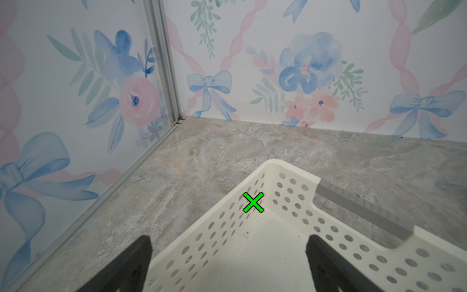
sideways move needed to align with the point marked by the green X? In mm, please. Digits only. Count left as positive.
-32
